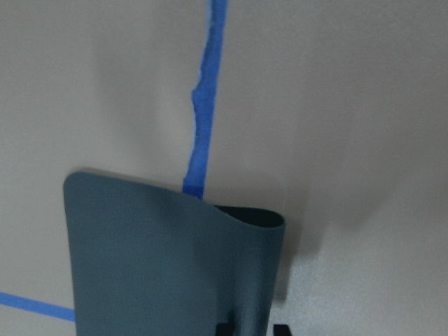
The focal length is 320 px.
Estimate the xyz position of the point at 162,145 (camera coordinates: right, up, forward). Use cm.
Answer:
(-2.8, 1.0, 14.7)

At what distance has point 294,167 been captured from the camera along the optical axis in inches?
5.60

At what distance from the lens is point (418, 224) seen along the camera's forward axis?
0.474 feet

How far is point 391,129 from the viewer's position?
0.130 m

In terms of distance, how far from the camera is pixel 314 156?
5.48 inches

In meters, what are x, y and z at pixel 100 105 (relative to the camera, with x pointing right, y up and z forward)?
(-0.056, 0.028, 0.145)

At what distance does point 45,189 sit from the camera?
0.551 ft

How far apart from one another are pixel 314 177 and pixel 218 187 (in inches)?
1.72

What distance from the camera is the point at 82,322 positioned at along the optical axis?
0.198 meters

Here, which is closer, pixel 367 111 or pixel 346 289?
pixel 367 111

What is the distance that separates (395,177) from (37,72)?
16.3 cm

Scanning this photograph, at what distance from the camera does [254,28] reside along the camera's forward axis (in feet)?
0.403

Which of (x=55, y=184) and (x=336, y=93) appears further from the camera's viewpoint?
(x=55, y=184)

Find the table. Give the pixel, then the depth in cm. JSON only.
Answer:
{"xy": [350, 140], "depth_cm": 13.4}

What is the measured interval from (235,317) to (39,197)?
0.118m

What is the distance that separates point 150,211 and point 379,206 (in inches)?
4.20

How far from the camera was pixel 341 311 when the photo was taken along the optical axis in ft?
0.555

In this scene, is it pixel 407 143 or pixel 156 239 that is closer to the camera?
pixel 407 143
